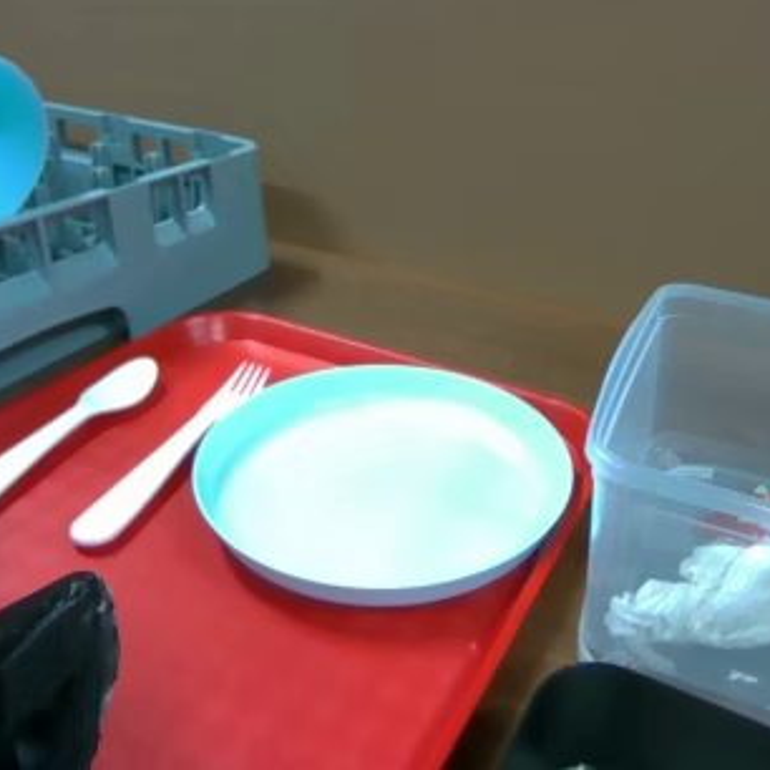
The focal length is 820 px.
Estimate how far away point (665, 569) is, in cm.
30.2
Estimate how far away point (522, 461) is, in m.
0.429
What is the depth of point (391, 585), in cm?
34.8
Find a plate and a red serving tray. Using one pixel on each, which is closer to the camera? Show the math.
Plate: at (383, 471), depth ≈ 41.9 cm
Red serving tray: at (273, 680), depth ≈ 30.1 cm
Comparison: 30.1 < 41.9
Answer: red serving tray
